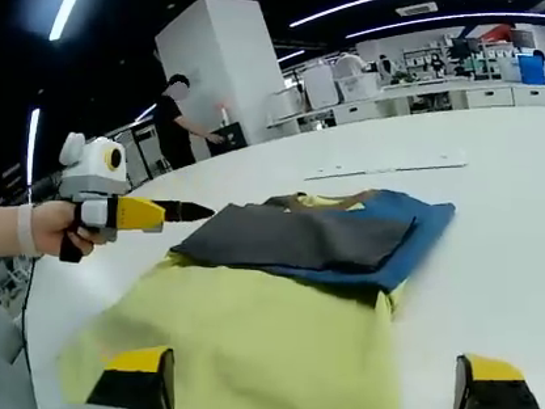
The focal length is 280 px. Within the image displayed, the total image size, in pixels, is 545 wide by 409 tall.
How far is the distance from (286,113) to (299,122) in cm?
23.7

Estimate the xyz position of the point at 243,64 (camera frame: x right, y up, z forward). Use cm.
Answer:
(-36.2, 152.6, 274.8)

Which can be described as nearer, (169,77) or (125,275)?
(125,275)

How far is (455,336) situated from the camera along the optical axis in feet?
0.41

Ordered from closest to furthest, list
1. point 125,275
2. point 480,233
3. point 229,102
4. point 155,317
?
point 480,233 → point 155,317 → point 125,275 → point 229,102

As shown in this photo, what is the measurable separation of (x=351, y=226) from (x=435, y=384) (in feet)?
0.61

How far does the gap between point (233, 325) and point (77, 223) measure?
0.646 feet

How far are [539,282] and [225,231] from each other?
0.36m

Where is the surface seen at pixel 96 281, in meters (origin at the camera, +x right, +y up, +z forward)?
(-0.337, -0.133, 0.429)

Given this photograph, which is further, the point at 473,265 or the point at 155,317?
the point at 155,317

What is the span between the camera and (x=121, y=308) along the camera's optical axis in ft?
0.99

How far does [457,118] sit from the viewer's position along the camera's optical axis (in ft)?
2.11

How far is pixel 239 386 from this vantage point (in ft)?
0.49

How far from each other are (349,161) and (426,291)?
400 mm

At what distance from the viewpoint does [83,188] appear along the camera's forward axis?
0.24 m

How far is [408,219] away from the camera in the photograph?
0.25 meters

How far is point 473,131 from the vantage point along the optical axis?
0.48 m

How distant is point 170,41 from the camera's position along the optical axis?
8.983ft

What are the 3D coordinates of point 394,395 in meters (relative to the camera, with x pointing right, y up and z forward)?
(0.060, -0.099, 0.107)

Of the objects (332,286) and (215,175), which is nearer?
(332,286)

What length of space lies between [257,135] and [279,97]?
487 mm

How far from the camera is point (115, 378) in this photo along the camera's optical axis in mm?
71

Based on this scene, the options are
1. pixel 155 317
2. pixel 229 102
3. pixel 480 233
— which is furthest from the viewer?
pixel 229 102
